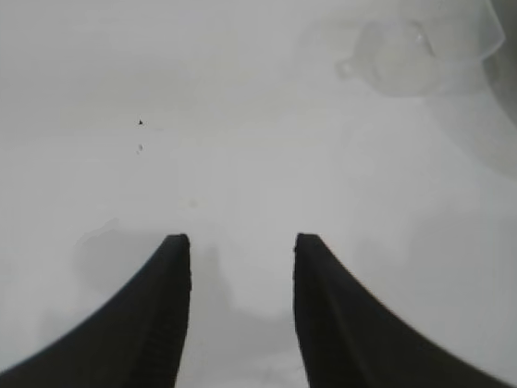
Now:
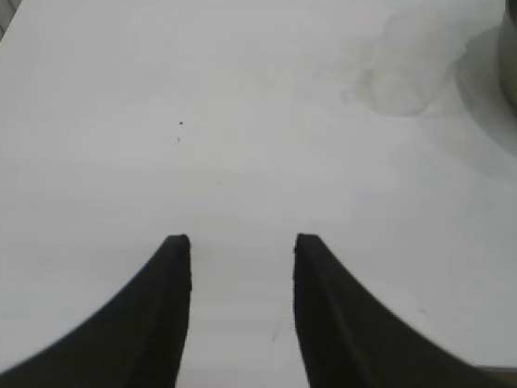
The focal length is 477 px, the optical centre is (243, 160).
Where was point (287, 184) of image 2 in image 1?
[273, 202]
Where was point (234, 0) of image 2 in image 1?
out of view
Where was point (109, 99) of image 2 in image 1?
[45, 92]
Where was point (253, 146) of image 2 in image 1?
[231, 151]
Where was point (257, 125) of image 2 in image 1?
[234, 120]
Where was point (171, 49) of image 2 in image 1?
[114, 4]
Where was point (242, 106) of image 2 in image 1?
[214, 93]
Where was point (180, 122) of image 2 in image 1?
[139, 122]
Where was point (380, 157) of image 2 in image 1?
[381, 158]
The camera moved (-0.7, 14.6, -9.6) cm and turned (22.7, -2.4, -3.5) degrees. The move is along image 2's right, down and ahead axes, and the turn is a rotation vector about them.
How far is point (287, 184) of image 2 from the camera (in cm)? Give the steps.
In image 1: (273, 202)
Lens distortion: small
With the camera's turn undone = (273, 202) rotated by (-22.7, 2.4, 3.5) degrees = (289, 414)
Disparity in y = 414 − 184 = 230 px
Pixels from centre = 414 − 160 = 254 px
Depth = (focal length × move down − pixels from centre × move ahead) ÷ disparity = (477 × 14.6 − 254 × (-9.6)) ÷ 230 = (6964.2 − (-2438.4)) ÷ 230 = 9402.6 ÷ 230 = 40.9 cm
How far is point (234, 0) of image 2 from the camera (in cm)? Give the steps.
In image 1: out of view, so can't triangulate
Estimated depth ≈ 55.1 cm
